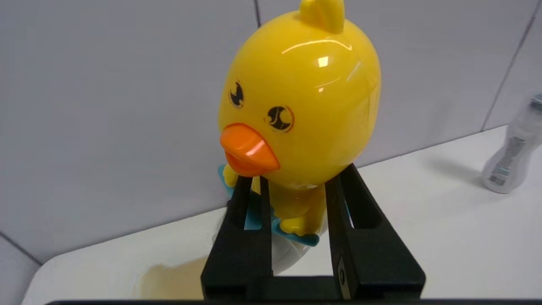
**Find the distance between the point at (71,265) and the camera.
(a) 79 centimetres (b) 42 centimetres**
(b)

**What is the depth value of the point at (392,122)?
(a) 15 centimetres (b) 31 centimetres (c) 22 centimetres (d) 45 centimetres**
(d)

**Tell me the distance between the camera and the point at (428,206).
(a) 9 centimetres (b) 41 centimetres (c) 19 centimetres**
(b)

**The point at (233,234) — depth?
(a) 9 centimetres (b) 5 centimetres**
(a)

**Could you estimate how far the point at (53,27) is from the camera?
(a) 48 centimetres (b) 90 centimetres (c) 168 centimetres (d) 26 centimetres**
(d)

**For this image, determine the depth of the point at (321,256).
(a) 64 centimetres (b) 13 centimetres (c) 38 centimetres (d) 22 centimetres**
(c)

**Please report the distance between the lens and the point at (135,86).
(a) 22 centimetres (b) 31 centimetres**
(b)

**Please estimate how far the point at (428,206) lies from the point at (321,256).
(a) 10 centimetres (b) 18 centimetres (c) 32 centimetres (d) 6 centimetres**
(b)

